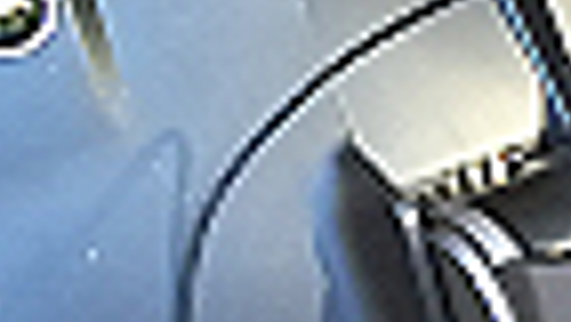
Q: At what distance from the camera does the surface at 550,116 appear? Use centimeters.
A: 55 centimeters.
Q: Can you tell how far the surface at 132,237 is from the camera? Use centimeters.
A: 43 centimeters.
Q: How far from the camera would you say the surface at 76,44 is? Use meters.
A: 0.43 meters.
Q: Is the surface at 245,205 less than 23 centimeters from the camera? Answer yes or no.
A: No.
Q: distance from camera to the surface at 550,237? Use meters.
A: 0.39 meters.
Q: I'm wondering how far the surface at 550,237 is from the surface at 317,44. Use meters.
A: 0.22 meters.
